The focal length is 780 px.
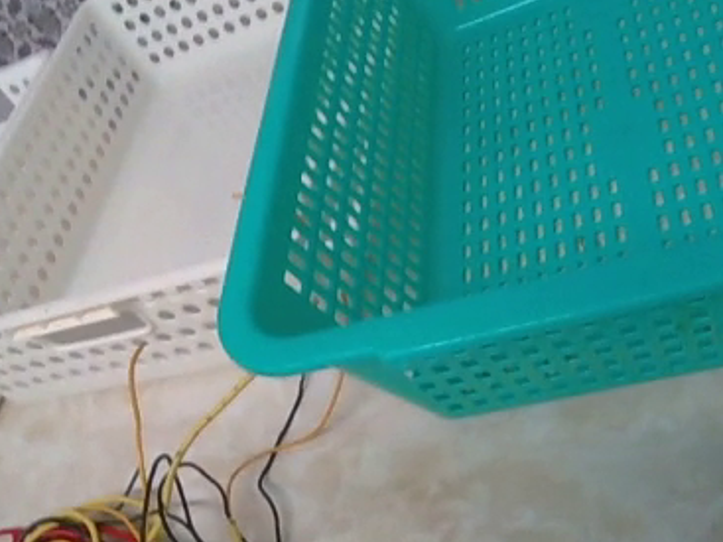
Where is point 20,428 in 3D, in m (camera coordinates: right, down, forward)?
(-0.203, 0.094, 0.461)

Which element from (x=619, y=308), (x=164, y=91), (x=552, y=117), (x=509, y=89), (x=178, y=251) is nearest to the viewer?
(x=619, y=308)

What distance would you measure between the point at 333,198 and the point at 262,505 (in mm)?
138

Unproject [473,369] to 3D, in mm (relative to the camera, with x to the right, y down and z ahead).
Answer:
(39, 34, 264)

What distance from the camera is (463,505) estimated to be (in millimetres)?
292

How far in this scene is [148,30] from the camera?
629 mm

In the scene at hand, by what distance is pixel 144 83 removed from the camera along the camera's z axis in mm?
645

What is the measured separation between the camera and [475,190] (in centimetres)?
39.7

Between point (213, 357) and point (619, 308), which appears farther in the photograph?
point (213, 357)

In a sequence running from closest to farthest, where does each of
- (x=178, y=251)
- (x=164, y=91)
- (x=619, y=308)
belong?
(x=619, y=308) < (x=178, y=251) < (x=164, y=91)

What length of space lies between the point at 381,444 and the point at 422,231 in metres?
0.109

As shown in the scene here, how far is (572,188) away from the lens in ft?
1.204

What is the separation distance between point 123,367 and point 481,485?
0.213 metres

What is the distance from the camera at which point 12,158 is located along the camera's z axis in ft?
1.711

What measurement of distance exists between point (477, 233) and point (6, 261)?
0.303m

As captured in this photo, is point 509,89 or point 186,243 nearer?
point 509,89

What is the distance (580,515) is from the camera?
0.878 feet

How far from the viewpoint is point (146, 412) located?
41.5cm

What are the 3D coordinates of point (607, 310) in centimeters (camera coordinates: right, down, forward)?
(6.3, 1.0, 19.6)

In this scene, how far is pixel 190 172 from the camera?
0.548 metres

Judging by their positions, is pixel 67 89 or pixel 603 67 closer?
pixel 603 67

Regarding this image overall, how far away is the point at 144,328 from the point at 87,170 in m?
0.241

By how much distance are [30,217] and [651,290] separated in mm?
441
